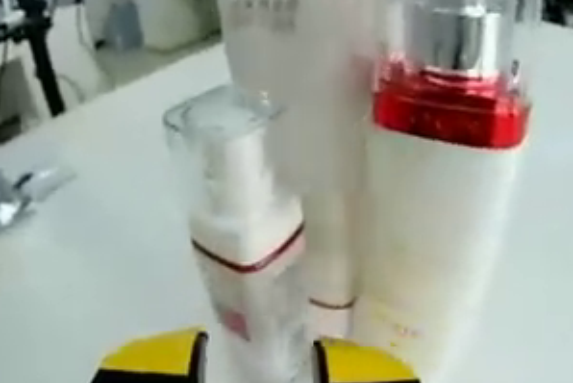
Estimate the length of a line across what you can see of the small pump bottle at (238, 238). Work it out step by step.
Physical size ~ 3.4 cm
Edge pixels: (192, 249), (305, 224)
Size in the image = sqrt((305 - 192)**2 + (249 - 224)**2) = 116 px
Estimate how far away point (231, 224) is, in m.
0.107
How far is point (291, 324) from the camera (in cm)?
12.9
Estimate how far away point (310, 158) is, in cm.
11.8
